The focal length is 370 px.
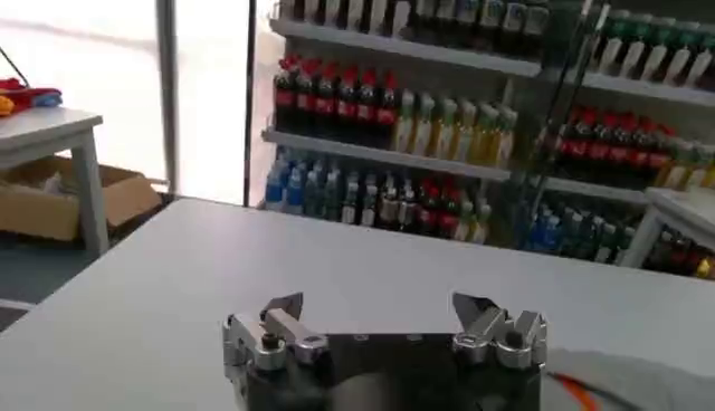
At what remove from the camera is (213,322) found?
0.36 m

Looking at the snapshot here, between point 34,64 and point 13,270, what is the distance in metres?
1.12

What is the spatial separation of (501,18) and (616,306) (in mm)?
1024

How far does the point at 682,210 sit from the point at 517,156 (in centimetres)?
47.4

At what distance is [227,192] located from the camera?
2096 millimetres

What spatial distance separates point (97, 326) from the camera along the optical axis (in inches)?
12.96

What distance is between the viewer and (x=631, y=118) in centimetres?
138.4

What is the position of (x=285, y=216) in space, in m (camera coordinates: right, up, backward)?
(-0.116, -0.009, -0.583)

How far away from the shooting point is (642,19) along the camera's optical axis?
3.815 ft

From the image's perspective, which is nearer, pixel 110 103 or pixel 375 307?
pixel 375 307

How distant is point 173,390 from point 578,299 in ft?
1.60

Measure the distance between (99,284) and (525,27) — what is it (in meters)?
1.33

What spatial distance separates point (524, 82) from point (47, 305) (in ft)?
5.42

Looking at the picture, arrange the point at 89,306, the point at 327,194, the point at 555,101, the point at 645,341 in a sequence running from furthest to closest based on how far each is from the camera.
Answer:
the point at 327,194
the point at 555,101
the point at 645,341
the point at 89,306

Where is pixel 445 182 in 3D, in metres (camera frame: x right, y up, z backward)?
(0.341, 0.109, -1.453)

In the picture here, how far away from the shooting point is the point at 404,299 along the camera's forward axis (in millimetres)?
437

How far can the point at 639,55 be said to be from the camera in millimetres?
1196

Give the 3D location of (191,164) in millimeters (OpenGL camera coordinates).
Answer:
(-928, 252, -2041)

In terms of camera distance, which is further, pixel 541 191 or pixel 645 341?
pixel 541 191

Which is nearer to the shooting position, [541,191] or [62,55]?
[541,191]

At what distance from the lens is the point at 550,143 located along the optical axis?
1161mm

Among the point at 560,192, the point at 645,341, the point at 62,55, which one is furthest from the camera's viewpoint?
the point at 62,55

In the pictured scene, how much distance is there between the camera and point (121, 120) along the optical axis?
6.518ft
